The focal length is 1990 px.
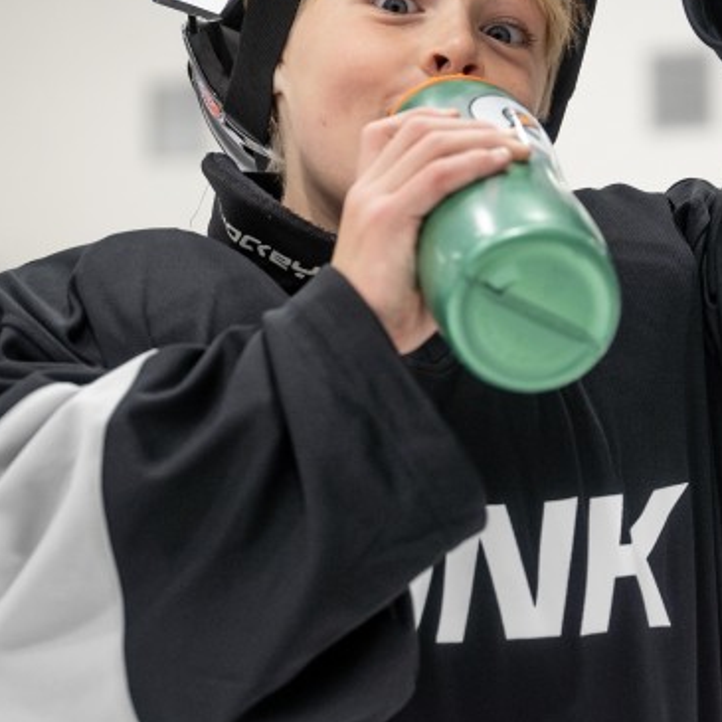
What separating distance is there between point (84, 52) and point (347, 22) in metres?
11.3

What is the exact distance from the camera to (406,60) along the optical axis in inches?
38.7

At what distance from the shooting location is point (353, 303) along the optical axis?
0.79 m

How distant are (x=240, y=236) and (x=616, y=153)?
9912mm

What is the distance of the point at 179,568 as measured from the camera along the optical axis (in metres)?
0.79

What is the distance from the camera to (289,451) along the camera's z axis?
792 mm

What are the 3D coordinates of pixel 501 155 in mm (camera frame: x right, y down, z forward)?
(56, -82, 790)

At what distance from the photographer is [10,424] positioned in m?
0.84

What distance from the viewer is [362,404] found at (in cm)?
78

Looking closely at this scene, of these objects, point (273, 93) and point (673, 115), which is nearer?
point (273, 93)

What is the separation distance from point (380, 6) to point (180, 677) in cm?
38

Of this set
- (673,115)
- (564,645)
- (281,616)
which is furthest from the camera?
(673,115)

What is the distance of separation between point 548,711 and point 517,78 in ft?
1.03

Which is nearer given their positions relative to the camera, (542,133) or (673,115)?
(542,133)

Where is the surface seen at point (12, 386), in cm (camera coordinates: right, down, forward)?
(-15, 1, 87)

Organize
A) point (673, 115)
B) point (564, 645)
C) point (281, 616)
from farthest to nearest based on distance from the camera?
point (673, 115), point (564, 645), point (281, 616)

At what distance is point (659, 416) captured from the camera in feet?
3.33

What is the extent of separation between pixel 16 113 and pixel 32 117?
4.1 inches

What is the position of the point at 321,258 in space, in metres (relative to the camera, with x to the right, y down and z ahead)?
(-0.02, -0.05, 1.04)

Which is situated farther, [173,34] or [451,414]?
[173,34]

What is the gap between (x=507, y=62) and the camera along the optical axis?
1004 mm

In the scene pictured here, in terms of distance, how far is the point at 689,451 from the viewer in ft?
3.33

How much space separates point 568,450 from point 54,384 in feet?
0.90
